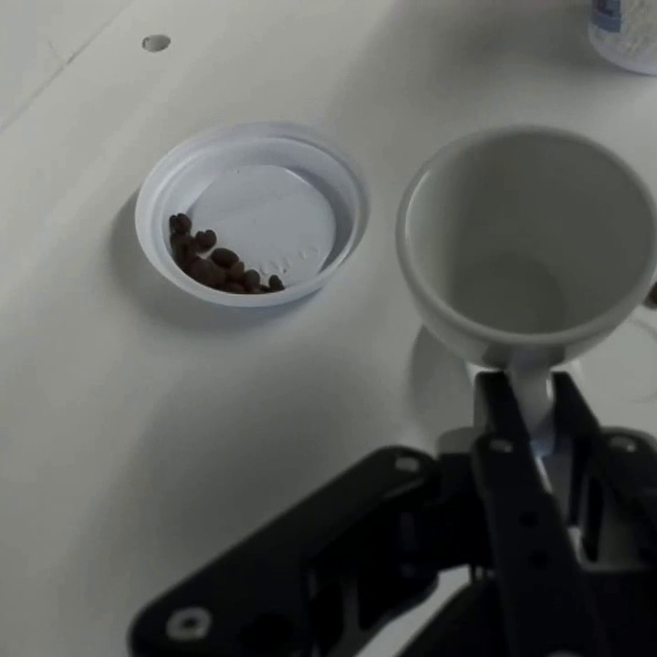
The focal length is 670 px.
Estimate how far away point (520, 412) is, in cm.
14.4
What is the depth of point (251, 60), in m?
0.340
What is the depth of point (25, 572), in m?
0.215
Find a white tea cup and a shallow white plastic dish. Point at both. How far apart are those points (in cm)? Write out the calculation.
White tea cup: pixel (529, 224), depth ≈ 19.1 cm
Shallow white plastic dish: pixel (265, 185), depth ≈ 29.4 cm
Difference in the image plane ≈ 10.3 cm
Depth difference = 29.4 - 19.1 = 10.3 cm
Total distance = sqrt(difference in the image plane^2 + depth difference^2) = sqrt(10.3^2 + 10.3^2) = 14.6 cm
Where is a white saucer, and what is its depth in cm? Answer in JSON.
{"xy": [646, 359], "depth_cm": 25.0}
